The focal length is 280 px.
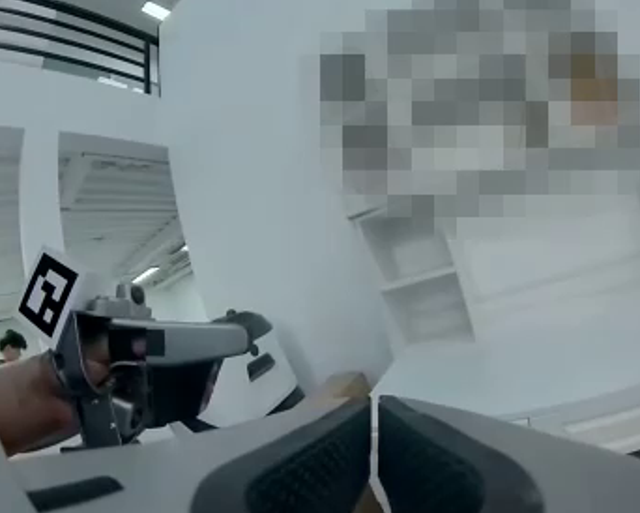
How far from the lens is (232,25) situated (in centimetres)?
154.3

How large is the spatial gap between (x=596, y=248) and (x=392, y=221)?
783 mm

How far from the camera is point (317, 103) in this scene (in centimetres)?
98.3

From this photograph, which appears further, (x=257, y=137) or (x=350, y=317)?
(x=257, y=137)

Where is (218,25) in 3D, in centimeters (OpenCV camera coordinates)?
(-76.5, -157.6, 163.0)

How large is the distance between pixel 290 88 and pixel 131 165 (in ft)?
5.66

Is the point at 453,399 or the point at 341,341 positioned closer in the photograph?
the point at 453,399

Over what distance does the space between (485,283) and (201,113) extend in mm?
1930

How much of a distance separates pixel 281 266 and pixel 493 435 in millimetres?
1393

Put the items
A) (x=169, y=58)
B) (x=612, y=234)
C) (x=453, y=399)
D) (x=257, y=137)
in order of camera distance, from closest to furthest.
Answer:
1. (x=453, y=399)
2. (x=612, y=234)
3. (x=257, y=137)
4. (x=169, y=58)

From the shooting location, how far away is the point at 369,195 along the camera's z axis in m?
0.89

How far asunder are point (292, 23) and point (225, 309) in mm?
1674

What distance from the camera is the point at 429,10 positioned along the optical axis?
0.78 metres

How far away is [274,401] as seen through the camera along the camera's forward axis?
3.708 feet

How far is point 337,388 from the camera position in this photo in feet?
3.50

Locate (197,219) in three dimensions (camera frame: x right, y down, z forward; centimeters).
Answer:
(-80.2, -23.4, 181.6)

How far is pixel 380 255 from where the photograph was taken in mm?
1007

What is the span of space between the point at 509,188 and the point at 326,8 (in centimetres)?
124.4

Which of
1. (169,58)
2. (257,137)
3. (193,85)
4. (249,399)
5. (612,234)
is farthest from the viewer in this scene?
(169,58)

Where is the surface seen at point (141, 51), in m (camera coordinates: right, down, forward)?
(-1.696, -1.823, 2.101)

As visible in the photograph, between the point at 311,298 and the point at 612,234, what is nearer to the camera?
the point at 612,234

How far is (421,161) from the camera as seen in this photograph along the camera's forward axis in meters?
0.85

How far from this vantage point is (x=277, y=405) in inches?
44.75
